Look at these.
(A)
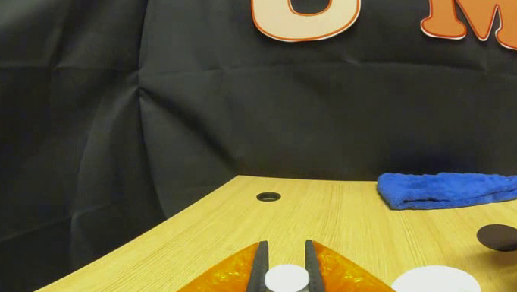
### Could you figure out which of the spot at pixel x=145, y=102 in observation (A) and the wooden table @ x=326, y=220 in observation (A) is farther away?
spot at pixel x=145, y=102 in observation (A)

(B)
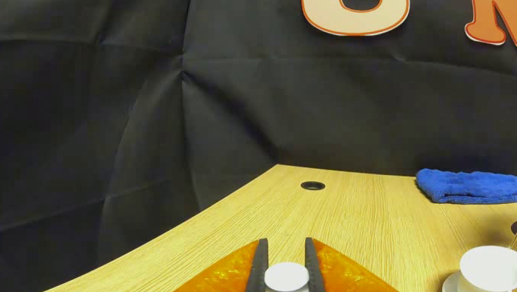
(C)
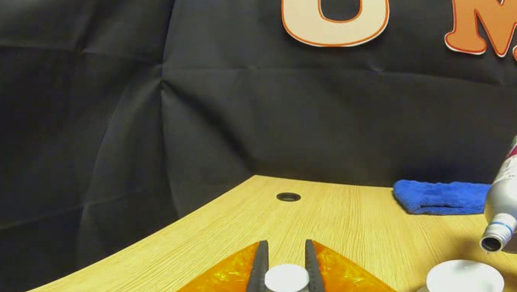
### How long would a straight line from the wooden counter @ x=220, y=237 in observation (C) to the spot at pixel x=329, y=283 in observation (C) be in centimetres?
31.0

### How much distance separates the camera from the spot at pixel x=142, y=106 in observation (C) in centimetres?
59.7

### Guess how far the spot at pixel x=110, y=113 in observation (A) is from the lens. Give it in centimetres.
55.2

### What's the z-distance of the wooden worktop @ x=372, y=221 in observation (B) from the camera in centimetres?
37.3

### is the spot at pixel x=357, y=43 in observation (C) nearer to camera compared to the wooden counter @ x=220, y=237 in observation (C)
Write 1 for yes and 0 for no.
0

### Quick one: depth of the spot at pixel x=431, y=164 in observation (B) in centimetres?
53.5

